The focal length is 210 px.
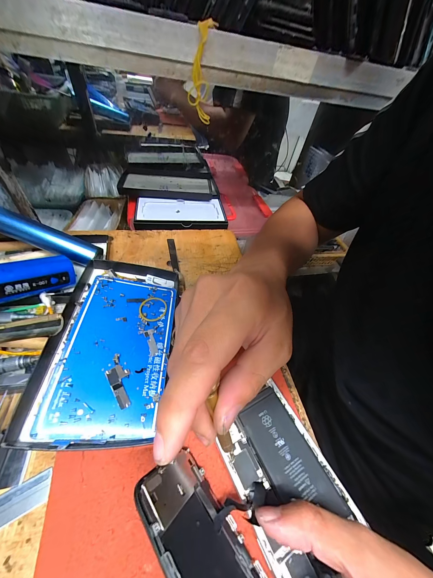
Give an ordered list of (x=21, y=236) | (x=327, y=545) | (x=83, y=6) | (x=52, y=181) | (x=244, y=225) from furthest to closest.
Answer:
1. (x=52, y=181)
2. (x=244, y=225)
3. (x=21, y=236)
4. (x=83, y=6)
5. (x=327, y=545)

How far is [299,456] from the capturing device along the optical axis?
17.9 centimetres

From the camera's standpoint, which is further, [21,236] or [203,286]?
[21,236]

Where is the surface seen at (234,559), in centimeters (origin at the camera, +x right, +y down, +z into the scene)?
(1.1, 16.9, 13.3)

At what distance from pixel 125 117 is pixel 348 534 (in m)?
0.889

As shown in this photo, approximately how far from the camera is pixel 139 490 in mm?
115

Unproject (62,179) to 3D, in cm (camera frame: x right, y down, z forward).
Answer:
(-42.2, -30.1, 58.5)

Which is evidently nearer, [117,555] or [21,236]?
[117,555]

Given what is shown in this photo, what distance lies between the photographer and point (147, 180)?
0.478m

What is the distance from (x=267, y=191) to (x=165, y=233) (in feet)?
1.465

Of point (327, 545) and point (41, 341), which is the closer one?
point (327, 545)

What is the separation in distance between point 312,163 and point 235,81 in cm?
56.7

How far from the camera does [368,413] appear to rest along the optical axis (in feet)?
0.891

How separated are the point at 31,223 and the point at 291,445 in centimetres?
36.3

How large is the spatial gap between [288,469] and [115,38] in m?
0.401

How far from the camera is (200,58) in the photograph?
0.210 metres

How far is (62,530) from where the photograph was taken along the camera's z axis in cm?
14.2

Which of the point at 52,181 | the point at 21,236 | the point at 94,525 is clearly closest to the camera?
the point at 94,525

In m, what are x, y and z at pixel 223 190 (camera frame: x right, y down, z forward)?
(0.017, -0.249, 0.539)

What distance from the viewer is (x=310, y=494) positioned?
0.164 m

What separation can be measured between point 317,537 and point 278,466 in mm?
48

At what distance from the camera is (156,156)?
0.540 metres

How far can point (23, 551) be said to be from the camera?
0.137 m
